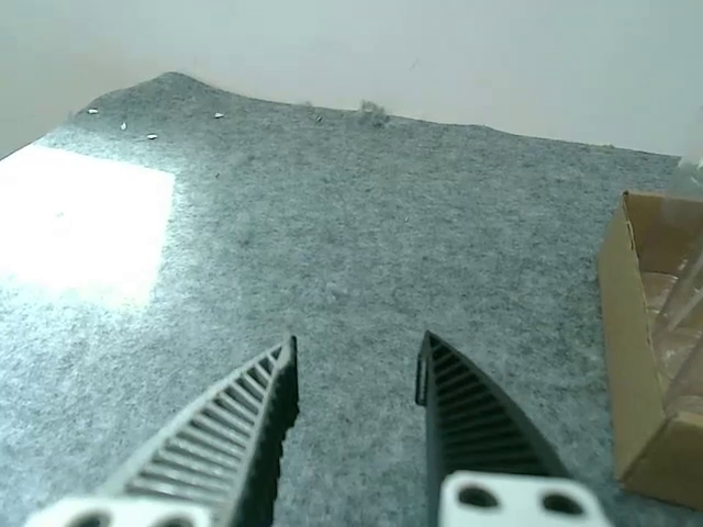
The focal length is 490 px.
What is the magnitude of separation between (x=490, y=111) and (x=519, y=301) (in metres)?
0.25

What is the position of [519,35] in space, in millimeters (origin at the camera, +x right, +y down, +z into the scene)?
(136, -187, 401)

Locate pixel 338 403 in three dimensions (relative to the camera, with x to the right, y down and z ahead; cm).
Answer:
(-0.5, 6.1, 22.3)

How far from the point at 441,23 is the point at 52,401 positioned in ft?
1.28

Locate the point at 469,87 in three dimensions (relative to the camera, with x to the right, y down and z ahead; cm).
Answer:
(10.7, -16.1, 44.4)

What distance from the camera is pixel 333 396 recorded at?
22.6cm

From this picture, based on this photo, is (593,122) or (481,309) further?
(593,122)

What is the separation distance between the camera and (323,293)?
0.888 feet

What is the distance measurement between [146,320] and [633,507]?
0.23 m

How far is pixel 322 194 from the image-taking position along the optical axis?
1.103 ft

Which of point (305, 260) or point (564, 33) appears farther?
point (564, 33)

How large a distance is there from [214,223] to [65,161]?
140mm

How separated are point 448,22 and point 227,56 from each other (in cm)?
22.0

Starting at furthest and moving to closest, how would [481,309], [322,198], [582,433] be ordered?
[322,198]
[481,309]
[582,433]

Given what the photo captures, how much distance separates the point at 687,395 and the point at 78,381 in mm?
260

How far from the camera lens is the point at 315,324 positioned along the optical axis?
0.840ft

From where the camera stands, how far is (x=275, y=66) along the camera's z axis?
0.49 m

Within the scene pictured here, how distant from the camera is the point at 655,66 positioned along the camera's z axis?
37.6 centimetres

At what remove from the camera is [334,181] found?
348 millimetres

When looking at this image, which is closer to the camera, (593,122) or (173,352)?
(173,352)

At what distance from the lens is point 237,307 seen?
26.4 centimetres

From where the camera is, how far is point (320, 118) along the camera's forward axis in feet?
1.37

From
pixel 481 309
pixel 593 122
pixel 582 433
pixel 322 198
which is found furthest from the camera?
pixel 593 122
